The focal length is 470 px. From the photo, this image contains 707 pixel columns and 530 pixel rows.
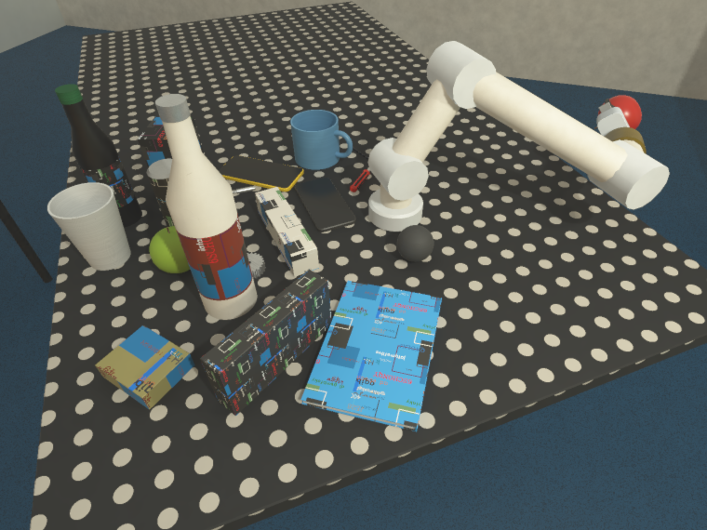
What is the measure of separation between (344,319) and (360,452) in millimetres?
183

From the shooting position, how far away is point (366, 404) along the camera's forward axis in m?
0.550

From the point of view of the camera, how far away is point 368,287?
0.685 meters

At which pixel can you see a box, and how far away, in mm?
[268, 341], 539 mm

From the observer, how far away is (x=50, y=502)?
0.488 meters

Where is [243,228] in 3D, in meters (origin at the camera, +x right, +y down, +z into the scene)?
(-0.188, -0.062, 0.805)

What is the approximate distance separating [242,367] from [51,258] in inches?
59.95

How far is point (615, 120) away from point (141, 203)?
82.4cm

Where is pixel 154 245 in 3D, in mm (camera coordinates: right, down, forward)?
(-289, -29, 688)

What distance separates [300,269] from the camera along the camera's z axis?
0.712 meters

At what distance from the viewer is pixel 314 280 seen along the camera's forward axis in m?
0.587

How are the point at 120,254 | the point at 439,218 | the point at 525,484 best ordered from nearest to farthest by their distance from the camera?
the point at 120,254 → the point at 439,218 → the point at 525,484

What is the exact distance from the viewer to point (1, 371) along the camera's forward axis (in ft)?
4.442

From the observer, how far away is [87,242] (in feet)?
2.254

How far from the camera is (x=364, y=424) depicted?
1.780 ft

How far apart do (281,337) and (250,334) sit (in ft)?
0.139

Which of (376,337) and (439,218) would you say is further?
(439,218)

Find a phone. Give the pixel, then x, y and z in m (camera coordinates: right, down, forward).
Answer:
(260, 173), at (-0.179, -0.177, 0.912)

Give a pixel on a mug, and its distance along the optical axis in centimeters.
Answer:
(317, 143), 89.4 centimeters

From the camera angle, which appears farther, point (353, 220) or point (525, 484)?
point (525, 484)
